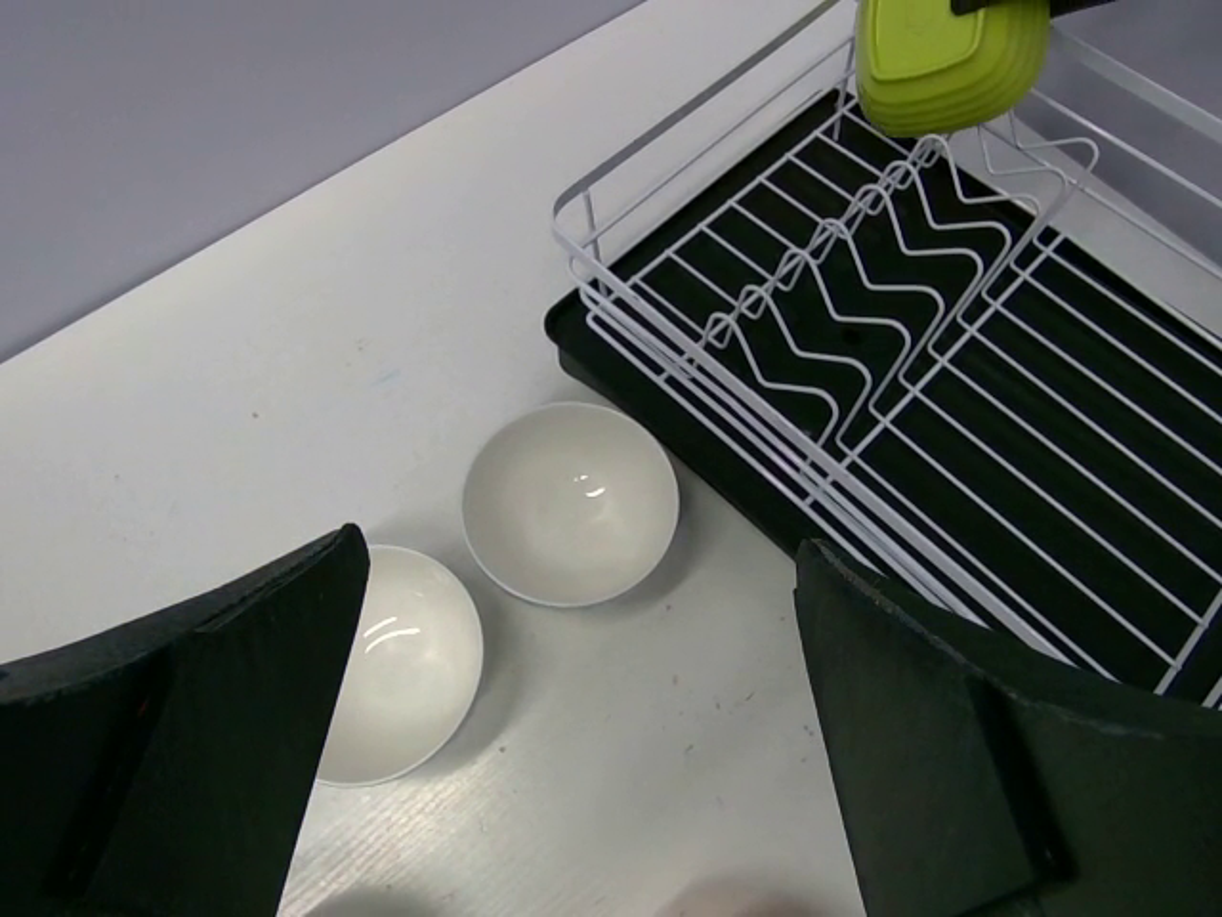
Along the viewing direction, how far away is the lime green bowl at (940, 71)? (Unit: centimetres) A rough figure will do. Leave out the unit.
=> 40
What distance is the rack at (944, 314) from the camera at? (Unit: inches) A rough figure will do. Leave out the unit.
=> 18
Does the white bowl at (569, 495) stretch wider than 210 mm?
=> Nope.
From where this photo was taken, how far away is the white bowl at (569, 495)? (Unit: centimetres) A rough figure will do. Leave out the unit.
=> 45
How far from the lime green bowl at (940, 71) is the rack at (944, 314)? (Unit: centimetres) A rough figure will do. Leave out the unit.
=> 14
